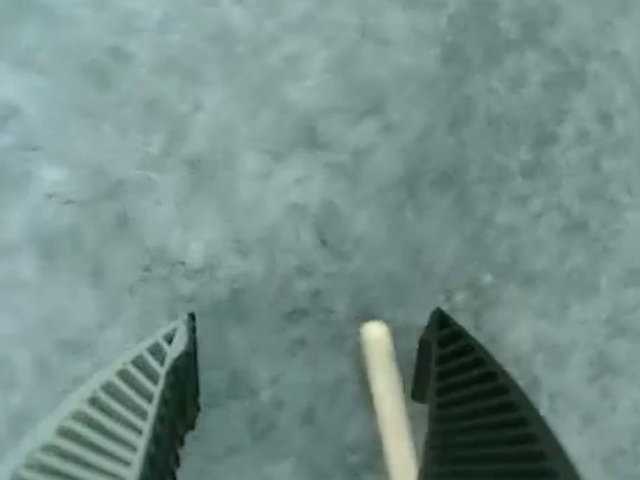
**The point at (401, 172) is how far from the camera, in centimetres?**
13.5 centimetres

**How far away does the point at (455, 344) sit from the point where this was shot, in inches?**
4.7 inches

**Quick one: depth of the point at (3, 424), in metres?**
0.125 metres

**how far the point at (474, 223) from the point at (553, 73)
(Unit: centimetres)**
3.5 centimetres

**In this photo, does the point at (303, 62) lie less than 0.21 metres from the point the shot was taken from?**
Yes

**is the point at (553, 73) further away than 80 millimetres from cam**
Yes

